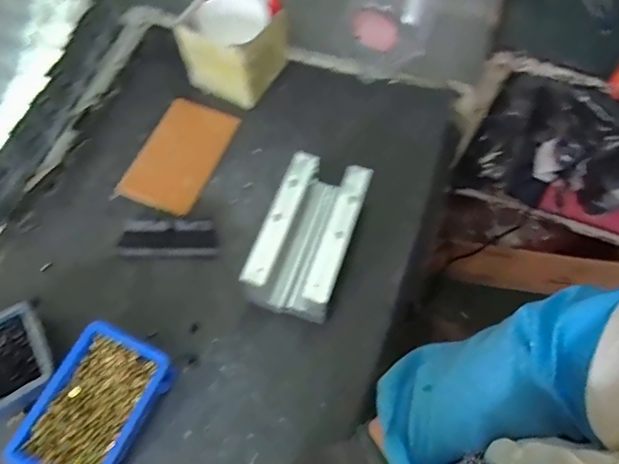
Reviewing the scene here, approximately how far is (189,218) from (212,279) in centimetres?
9.5

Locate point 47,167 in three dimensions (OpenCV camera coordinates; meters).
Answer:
(-0.366, -0.091, 0.669)

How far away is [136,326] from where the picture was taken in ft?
1.855

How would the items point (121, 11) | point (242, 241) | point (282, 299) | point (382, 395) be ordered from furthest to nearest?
point (121, 11) → point (242, 241) → point (282, 299) → point (382, 395)

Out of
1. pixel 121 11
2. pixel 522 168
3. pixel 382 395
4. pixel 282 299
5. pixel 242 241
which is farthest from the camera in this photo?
pixel 522 168

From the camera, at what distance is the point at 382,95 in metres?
0.698

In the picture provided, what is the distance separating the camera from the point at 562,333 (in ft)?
1.113

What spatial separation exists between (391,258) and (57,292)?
41.9 cm

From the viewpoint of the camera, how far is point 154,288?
580 mm

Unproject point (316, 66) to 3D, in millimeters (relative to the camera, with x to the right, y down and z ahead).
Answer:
(10, -266, 768)

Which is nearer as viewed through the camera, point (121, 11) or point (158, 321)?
point (158, 321)

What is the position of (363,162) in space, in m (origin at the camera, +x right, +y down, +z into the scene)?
(0.072, -0.092, 0.633)

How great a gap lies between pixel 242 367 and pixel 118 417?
0.137m

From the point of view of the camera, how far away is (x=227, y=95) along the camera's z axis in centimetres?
70.7

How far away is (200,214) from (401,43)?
45.4 centimetres

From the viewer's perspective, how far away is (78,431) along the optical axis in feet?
1.570

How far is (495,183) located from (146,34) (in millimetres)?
821

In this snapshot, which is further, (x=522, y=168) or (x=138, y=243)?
(x=522, y=168)

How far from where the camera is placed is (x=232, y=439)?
1.678 feet

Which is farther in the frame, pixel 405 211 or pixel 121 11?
pixel 121 11

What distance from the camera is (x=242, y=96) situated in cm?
69.8

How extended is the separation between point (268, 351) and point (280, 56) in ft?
1.481

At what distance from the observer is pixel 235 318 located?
0.572 m
